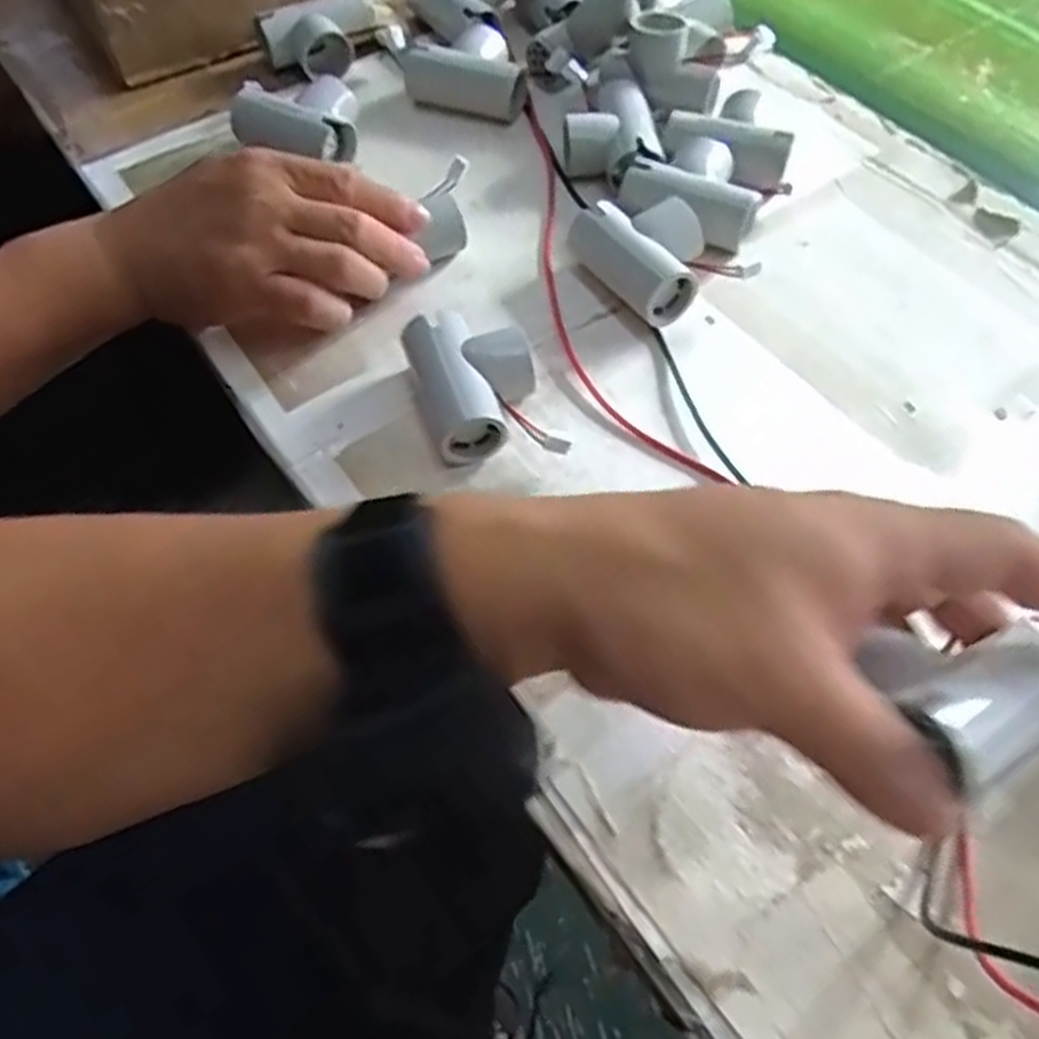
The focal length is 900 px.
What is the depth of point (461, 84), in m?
0.571
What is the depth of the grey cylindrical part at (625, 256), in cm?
48.8
